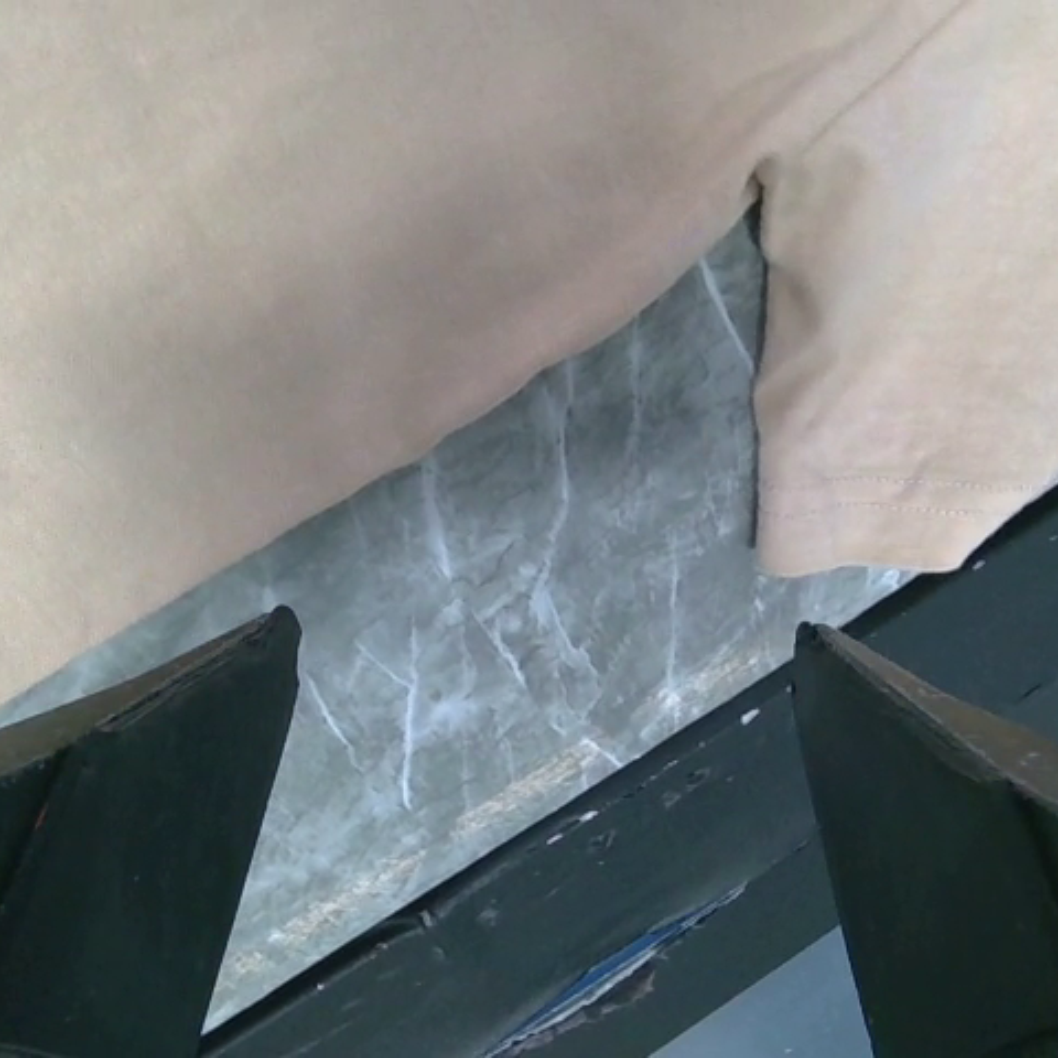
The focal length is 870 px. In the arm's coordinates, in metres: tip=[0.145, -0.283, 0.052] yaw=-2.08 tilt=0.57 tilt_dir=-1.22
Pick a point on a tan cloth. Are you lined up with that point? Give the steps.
Tan cloth: at (214, 252)
Where the gripper would land: (474, 535)
Gap right in the picture ≈ -0.042 m
Gap up in the picture ≈ 0.061 m
Picture right, in the arm's axes = (cos(yaw), sin(yaw)) = (cos(-2.08), sin(-2.08)) = (-0.487, -0.873)
Picture up, in the arm's axes = (-sin(yaw), cos(yaw)) = (0.873, -0.487)
Move = gap right × picture right + gap up × picture up = -0.042 × (-0.487, -0.873) + 0.061 × (0.873, -0.487) = (0.074, 0.007) m
Target = tip + move = (0.145, -0.283) + (0.074, 0.007) = (0.219, -0.276) m
Length of the move = √(0.074² + 0.007²) = 0.074 m
Lined up (within 0.02 m)? 0.074 ≥ 0.02, so no
